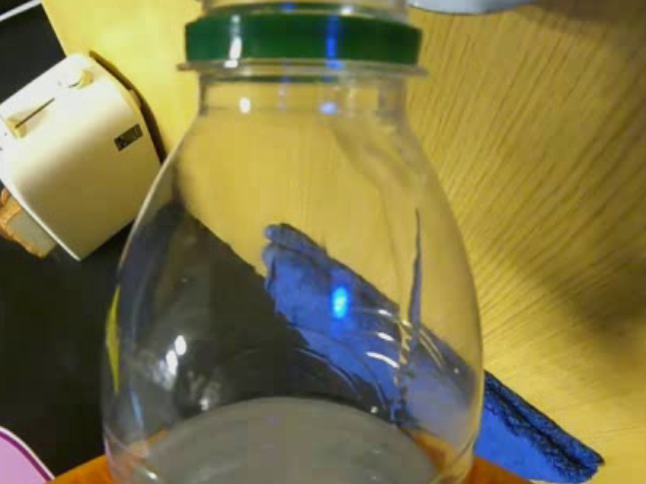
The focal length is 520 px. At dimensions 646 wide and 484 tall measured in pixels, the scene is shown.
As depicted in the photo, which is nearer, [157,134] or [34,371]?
[34,371]

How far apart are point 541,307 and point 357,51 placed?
23.6 cm

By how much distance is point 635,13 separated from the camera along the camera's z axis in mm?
119

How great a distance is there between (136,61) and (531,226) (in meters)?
0.347

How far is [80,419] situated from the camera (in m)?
0.396

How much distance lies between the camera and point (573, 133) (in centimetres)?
17.4

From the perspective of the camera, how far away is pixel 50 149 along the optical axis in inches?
15.41

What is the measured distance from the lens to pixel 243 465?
0.068m

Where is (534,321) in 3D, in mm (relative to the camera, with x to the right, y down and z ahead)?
(122, 53, 273)

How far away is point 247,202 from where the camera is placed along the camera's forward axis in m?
0.068

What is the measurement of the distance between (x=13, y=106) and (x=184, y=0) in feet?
0.779

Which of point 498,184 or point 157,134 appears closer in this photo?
point 498,184

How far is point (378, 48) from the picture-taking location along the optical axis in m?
0.068

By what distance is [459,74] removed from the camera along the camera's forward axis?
0.192 m

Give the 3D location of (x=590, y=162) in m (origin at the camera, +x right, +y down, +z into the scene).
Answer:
(0.104, -0.033, 0.176)

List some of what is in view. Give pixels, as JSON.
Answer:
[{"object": "water bottle", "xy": [290, 312]}]

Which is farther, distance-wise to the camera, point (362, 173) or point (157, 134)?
point (157, 134)

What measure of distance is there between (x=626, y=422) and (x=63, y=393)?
1.488 ft
